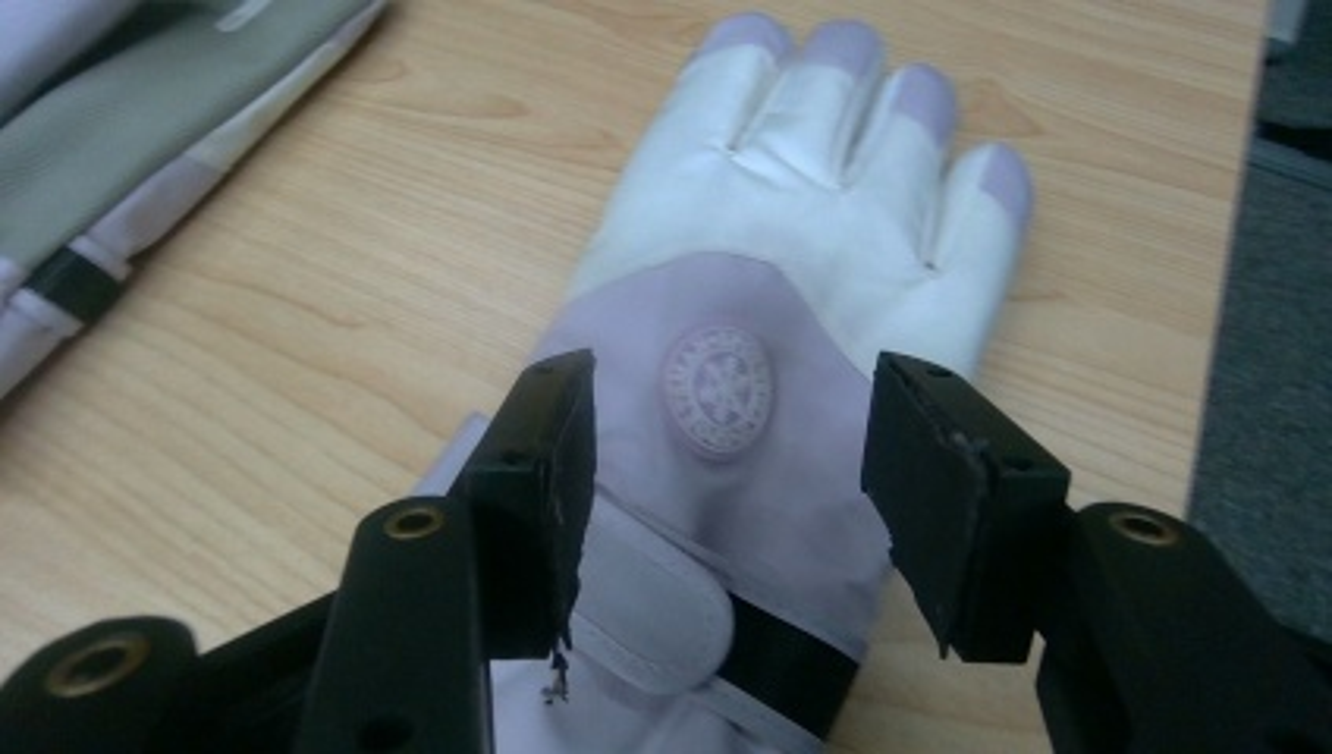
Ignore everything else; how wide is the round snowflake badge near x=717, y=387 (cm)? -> 2.2 cm wide.
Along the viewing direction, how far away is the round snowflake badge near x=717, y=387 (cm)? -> About 13.8 cm.
